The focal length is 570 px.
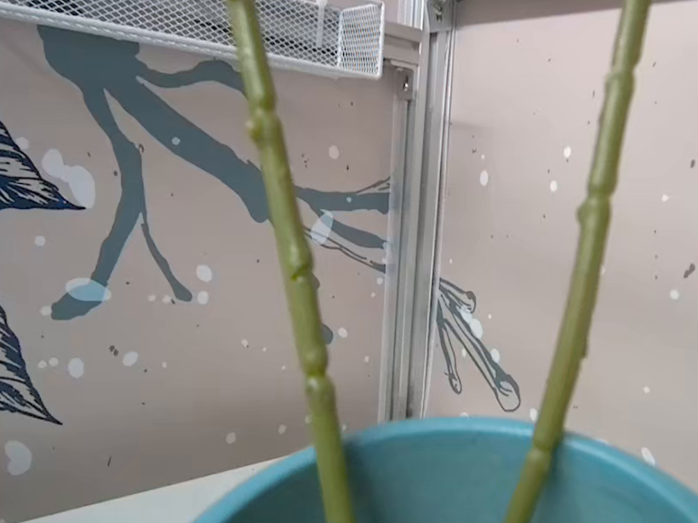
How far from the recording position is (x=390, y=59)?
0.56m

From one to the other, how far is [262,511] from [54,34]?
0.48 meters

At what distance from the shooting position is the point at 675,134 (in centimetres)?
36.4

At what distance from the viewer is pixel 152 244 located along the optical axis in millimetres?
525

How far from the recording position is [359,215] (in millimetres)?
600

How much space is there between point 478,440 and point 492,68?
49.3 cm

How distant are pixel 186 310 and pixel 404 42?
306 mm

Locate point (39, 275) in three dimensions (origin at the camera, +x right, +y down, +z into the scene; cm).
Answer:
(-22.8, 1.3, 49.4)

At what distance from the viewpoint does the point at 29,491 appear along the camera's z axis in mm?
514

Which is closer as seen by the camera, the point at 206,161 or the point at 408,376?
the point at 206,161

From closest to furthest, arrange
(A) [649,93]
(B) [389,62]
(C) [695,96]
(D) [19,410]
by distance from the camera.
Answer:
(C) [695,96], (A) [649,93], (D) [19,410], (B) [389,62]

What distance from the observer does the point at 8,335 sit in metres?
0.49

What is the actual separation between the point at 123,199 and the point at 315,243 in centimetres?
16.7

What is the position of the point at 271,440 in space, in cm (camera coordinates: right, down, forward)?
(-7.3, 17.2, 59.9)

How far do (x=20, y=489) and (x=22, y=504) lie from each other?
12 millimetres

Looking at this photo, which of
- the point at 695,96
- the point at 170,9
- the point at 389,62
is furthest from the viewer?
the point at 389,62

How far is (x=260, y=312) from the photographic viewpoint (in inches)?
22.55

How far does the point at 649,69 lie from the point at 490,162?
17.3 centimetres

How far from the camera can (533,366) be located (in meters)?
0.48

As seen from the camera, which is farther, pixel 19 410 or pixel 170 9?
pixel 19 410

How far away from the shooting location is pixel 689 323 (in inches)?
13.90

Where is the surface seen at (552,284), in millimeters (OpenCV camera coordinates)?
(174, 19, 464)

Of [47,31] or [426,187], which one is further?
[426,187]
